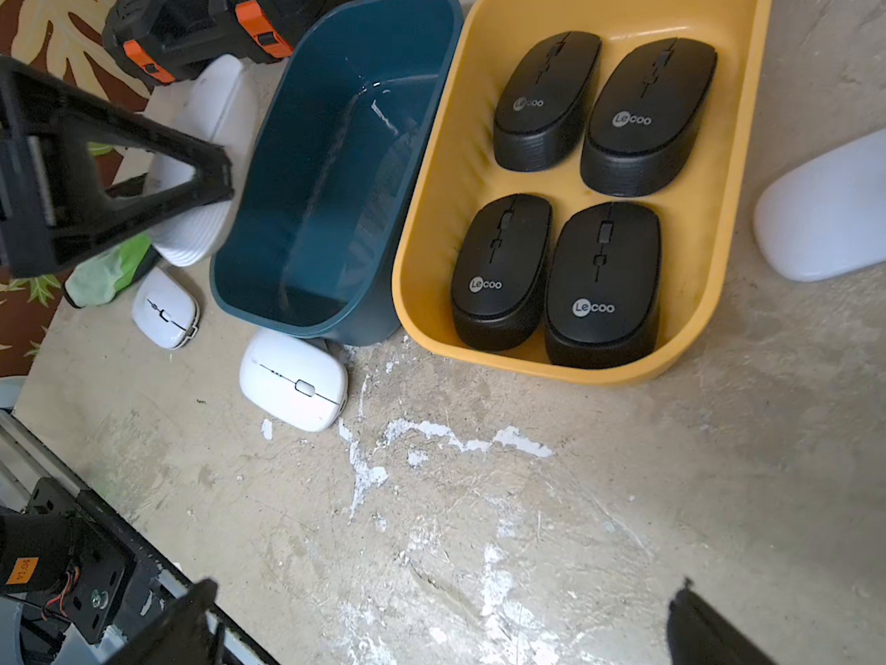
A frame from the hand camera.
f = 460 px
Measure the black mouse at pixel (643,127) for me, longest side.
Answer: 0.095 m
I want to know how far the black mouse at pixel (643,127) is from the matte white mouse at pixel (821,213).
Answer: 0.093 m
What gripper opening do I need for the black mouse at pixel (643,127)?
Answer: 0.057 m
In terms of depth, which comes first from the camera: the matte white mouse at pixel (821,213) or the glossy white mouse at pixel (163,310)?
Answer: The matte white mouse
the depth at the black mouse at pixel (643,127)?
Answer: 0.252 m
